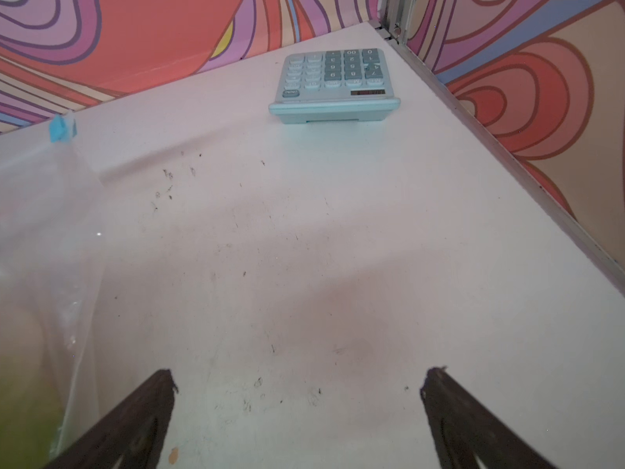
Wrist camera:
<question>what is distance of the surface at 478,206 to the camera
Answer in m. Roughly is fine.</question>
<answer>Approx. 0.23m.</answer>
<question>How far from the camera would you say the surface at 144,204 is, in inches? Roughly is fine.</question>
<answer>Approx. 10in.</answer>
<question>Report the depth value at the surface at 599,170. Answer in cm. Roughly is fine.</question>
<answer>Approx. 24cm.</answer>
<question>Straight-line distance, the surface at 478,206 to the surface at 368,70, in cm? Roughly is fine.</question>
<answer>Approx. 18cm.</answer>
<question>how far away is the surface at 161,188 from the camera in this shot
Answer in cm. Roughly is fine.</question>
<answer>Approx. 26cm.</answer>
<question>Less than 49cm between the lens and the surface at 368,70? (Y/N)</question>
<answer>Y.</answer>
